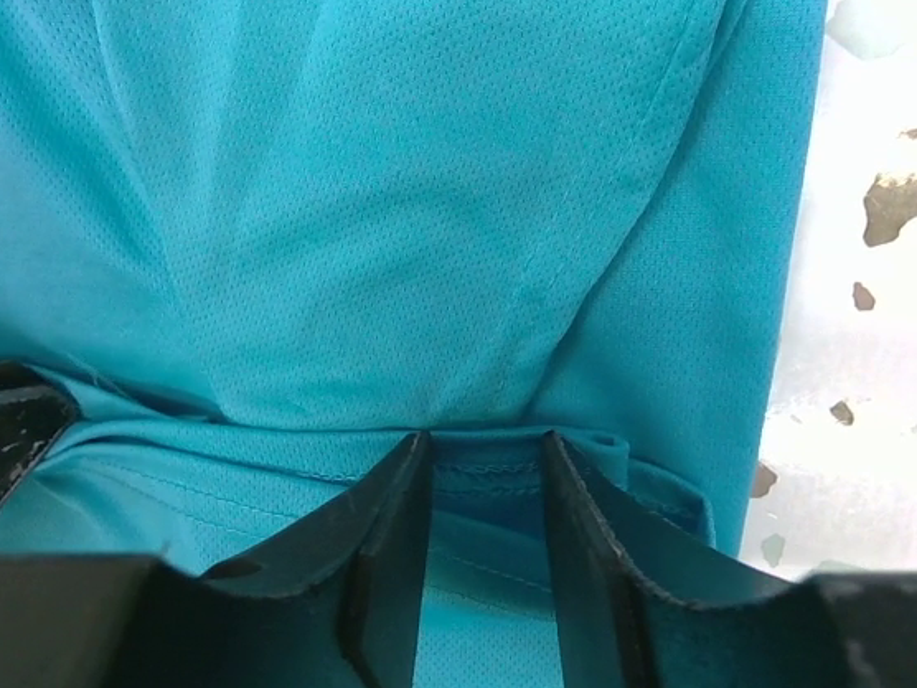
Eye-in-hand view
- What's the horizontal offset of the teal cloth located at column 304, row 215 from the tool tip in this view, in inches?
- left by 1.5 in
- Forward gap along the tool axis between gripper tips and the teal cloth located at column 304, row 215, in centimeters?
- approx. 3.0 cm
